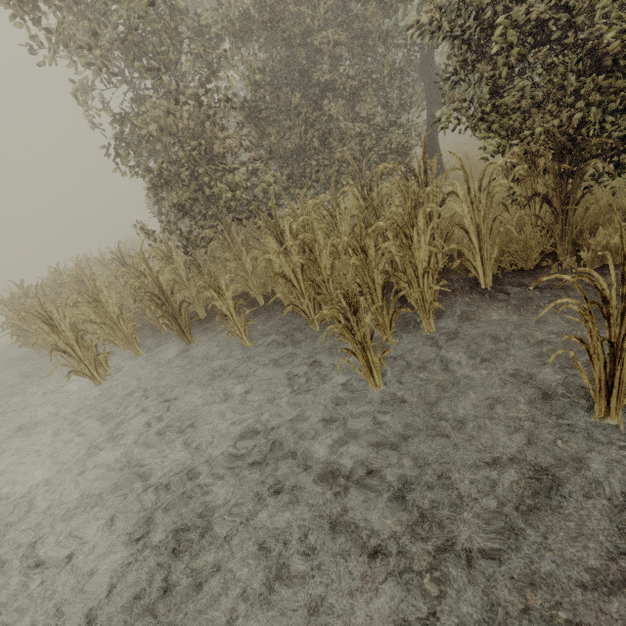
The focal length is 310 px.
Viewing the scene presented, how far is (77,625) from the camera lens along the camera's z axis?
85.7 inches

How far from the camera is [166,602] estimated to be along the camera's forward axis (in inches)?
83.1

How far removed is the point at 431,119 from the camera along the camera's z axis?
30.9 feet

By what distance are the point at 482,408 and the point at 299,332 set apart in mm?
2827

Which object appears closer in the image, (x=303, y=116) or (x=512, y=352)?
(x=512, y=352)

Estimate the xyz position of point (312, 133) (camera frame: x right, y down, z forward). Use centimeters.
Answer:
(-1, -464, 809)

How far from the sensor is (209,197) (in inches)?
265

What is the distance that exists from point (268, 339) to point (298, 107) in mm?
6130

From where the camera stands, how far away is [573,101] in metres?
3.62

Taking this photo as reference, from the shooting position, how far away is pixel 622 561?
1.55m

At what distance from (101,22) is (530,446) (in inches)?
299

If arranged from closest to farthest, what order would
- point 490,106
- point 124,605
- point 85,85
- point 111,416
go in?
point 124,605
point 490,106
point 111,416
point 85,85

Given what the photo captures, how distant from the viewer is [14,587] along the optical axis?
2609mm

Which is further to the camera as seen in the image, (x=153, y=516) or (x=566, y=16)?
(x=566, y=16)

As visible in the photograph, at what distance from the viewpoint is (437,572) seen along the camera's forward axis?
1.76m

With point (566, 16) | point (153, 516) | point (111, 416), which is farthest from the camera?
point (111, 416)

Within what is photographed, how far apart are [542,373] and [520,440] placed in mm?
747

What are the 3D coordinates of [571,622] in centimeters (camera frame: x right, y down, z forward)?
(119, 142, 144)

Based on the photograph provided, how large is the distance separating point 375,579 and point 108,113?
833 centimetres

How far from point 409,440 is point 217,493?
5.65 ft

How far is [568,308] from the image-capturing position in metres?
3.26

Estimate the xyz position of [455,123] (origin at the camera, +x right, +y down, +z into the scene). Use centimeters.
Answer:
(192, -256, 423)

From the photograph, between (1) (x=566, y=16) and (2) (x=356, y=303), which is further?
(1) (x=566, y=16)
